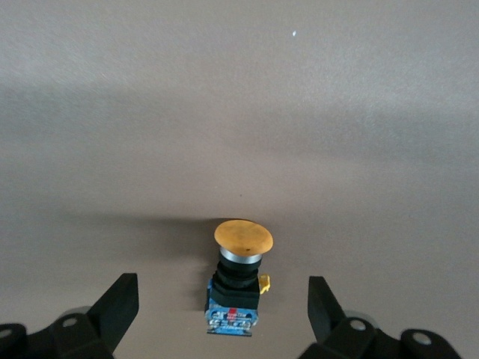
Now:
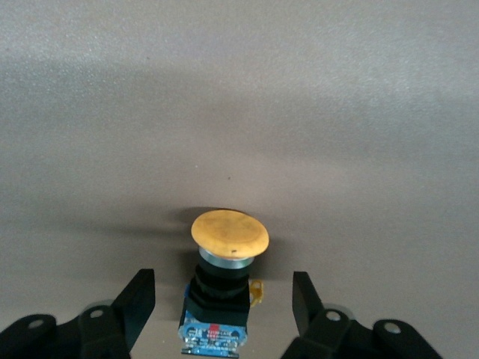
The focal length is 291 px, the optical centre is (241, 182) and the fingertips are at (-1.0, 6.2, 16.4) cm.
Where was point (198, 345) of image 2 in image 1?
[220, 326]
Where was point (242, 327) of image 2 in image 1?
[254, 310]
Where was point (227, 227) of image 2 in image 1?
[242, 233]
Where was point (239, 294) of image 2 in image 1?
[251, 283]
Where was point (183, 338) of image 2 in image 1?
[208, 320]
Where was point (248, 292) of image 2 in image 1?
[258, 282]
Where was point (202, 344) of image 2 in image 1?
[223, 325]
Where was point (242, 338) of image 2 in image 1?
[254, 319]
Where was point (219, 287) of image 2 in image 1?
[236, 279]
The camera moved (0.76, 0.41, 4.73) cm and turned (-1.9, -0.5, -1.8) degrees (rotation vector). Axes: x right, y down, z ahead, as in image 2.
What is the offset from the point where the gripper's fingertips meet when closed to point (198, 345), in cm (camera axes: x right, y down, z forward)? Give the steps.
Match in image 1: (220, 326)
Lens distortion: small
Without the rotation = (220, 326) rotated by (1.9, 0.5, 1.8) degrees = (219, 313)
Disparity in y = 313 - 345 = -32 px
Pixels from centre = 313 - 182 = 131 px
Depth = (focal length · move down - pixels from centre · move ahead) / disparity = (291 · 0.41 - 131 · 4.73) / (-32) = (119.31 - 619.63) / (-32) = -500.32 / (-32) = 15.6 cm
Right of the camera = (x - centre x) · depth / focal length = (198 - 241) · 15.6 / 291 = -2.3 cm
Down from the camera = (y - centre y) · depth / focal length = (345 - 182) · 15.6 / 291 = 8.7 cm
From the fingertips = (right, down, depth) - fingertips = (-2.3, 8.7, 15.6) - (-1.0, 6.2, 16.4) = (-1.3, 2.5, -0.8) cm
Between the fingers? no
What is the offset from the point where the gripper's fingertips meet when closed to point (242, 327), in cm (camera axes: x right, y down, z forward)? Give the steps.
Match in image 1: (254, 310)
Lens distortion: small
Without the rotation = (254, 310) rotated by (1.9, 0.5, 1.8) degrees = (253, 299)
Disparity in y = 299 - 327 = -28 px
Pixels from centre = 299 - 182 = 117 px
Depth = (focal length · move down - pixels from centre · move ahead) / disparity = (291 · 0.41 - 117 · 4.73) / (-28) = (119.31 - 553.41) / (-28) = -434.1 / (-28) = 15.5 cm
Right of the camera = (x - centre x) · depth / focal length = (242 - 241) · 15.5 / 291 = 0.1 cm
Down from the camera = (y - centre y) · depth / focal length = (327 - 182) · 15.5 / 291 = 7.7 cm
From the fingertips = (right, down, depth) - fingertips = (0.1, 7.7, 15.5) - (-1.0, 6.2, 16.4) = (1.1, 1.5, -0.9) cm
Between the fingers? maybe
